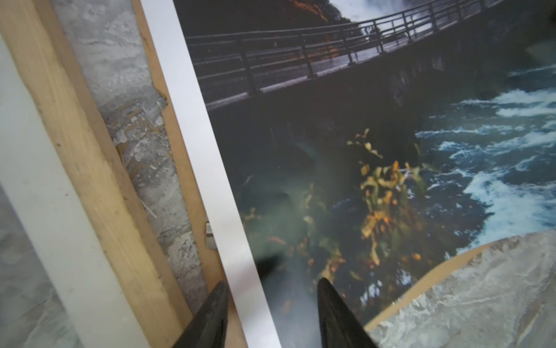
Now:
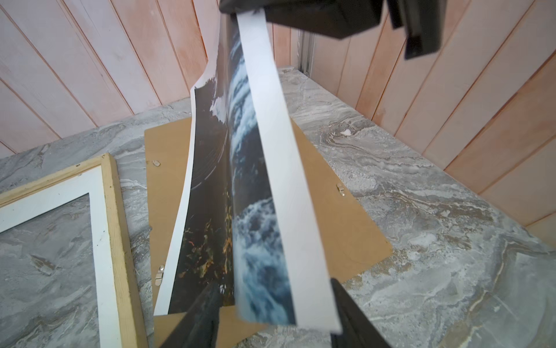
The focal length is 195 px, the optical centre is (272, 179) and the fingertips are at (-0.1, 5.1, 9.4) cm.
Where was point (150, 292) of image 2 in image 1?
[192, 261]
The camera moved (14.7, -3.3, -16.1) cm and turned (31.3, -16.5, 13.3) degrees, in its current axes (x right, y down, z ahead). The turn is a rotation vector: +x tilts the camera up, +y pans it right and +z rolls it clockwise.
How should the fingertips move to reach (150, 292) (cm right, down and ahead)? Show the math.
In image 1: (192, 261)
Lens distortion: small
Corrected for the turn = (192, 261) rotated by (-31.3, 16.5, -13.3) degrees = (273, 452)
Disparity in y = 452 - 292 = 160 px
Pixels from centre = 452 - 179 = 273 px
Depth = (focal length × move down - pixels from centre × move ahead) / disparity = (195 × (-3.3) - 273 × (-16.1)) / 160 = (-643.5 - (-4395.3)) / 160 = 3751.8 / 160 = 23.4 cm
Right of the camera ≈ -14.5 cm
Down from the camera ≈ 12.6 cm
From the fingertips = (right, down, depth) - fingertips = (-14.5, 12.6, 23.4) - (-0.1, 5.1, 9.4) = (-14.4, 7.5, 14.0) cm
Would closing now pinch that exact spot? no
